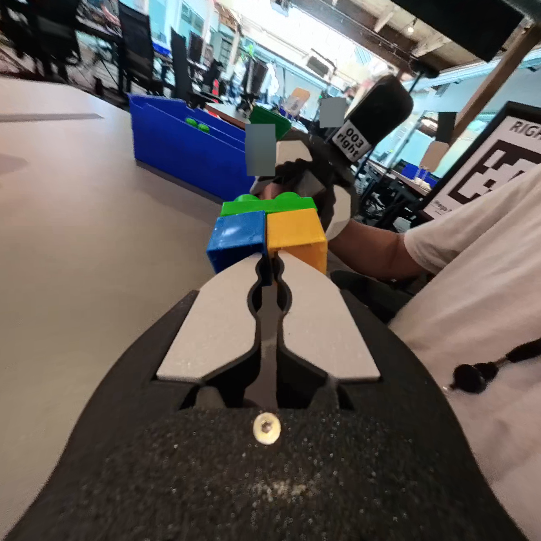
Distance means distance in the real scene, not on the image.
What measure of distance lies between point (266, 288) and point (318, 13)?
7221 mm

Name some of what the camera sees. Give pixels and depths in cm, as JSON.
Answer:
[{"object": "green block", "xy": [267, 206], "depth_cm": 15.0}, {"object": "tabletop", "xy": [88, 234], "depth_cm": 25.4}, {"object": "blue block", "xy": [237, 240], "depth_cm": 12.3}, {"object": "yellow block", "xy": [295, 237], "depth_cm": 12.4}]

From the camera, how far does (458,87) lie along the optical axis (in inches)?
176.23

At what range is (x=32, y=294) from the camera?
183 millimetres

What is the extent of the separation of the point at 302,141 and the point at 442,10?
461.9 centimetres

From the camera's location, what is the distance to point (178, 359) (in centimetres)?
6.8

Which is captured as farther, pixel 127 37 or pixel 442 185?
pixel 127 37

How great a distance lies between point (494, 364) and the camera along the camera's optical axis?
26.6cm

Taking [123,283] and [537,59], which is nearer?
[123,283]

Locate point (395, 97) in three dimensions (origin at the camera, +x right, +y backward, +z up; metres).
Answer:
(0.115, -0.209, 0.159)

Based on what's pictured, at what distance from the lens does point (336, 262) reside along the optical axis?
547 mm

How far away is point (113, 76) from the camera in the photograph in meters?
3.762

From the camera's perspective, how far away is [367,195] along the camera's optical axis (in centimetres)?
345.2

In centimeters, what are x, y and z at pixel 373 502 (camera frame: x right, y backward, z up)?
(1.8, -4.0, -4.0)

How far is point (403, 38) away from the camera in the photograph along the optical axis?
4843 mm

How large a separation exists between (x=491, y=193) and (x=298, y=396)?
43.8cm

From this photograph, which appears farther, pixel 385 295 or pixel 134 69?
pixel 134 69

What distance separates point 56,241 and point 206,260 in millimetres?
151
